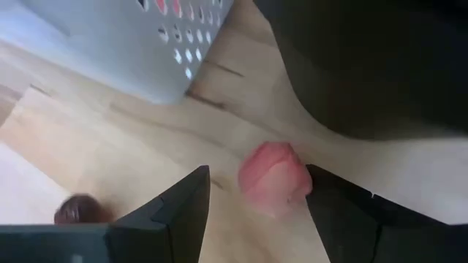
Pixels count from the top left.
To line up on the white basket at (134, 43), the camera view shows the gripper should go up.
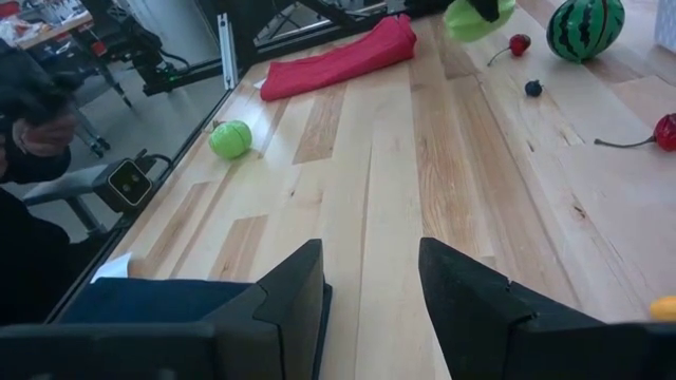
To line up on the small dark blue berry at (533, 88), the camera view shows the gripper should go up.
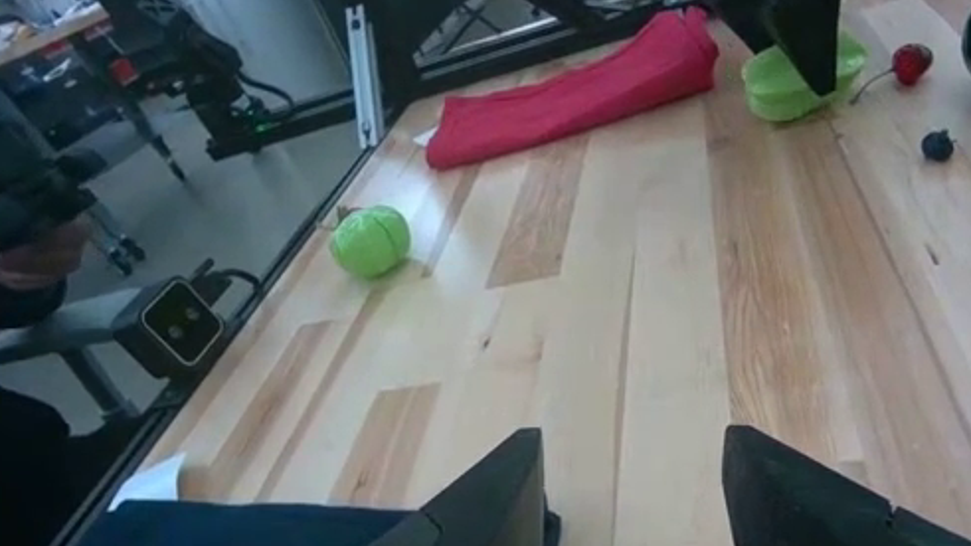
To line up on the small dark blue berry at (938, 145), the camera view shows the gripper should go up.
